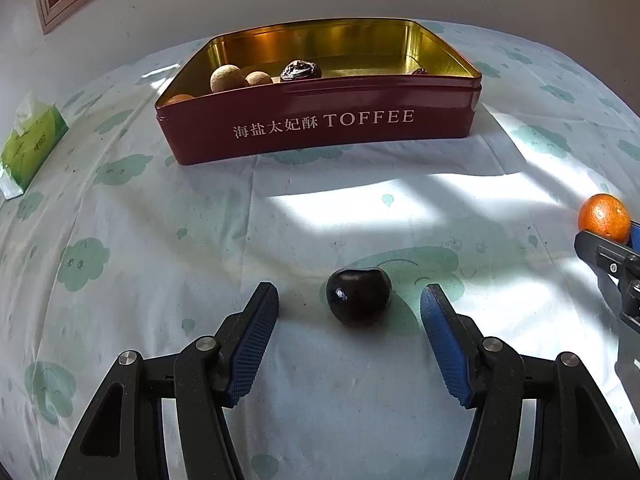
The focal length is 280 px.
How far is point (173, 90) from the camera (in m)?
0.18
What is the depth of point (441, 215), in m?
0.15
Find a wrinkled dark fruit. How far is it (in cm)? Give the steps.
Pixel: (358, 295)
Endpoints: (327, 298), (389, 296)
Apparent size = √((389 - 327)² + (298 - 296)²) = 62 px
Actual size ≈ 2.5 cm
Depth = focal length × actual size / apparent size = 280 × 2.5 / 62 = 11.3 cm
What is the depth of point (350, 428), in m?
0.09
